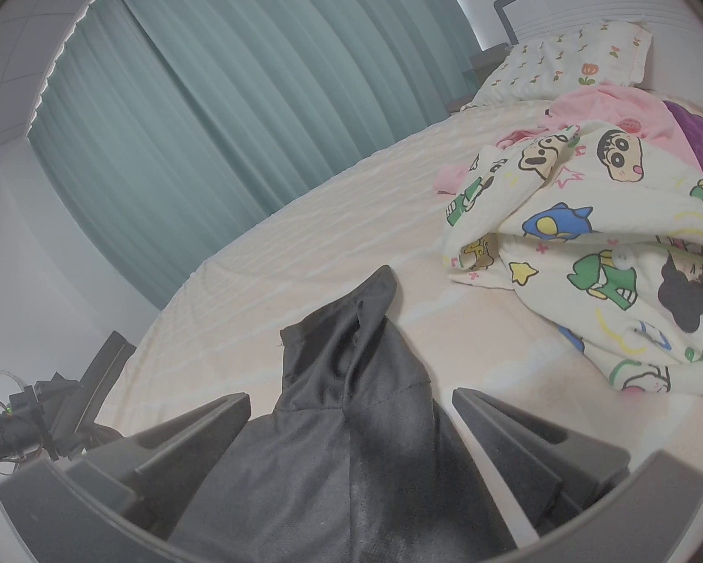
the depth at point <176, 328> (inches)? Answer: I'd say 20.5 inches.
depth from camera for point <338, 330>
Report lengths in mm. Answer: It's roughly 183 millimetres from the lens.
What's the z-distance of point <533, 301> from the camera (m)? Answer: That's 0.118 metres.
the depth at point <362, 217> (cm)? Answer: Maybe 38.7 centimetres.
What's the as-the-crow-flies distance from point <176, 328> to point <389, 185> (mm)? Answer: ~676 millimetres
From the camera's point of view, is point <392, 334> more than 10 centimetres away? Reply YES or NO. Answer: YES.
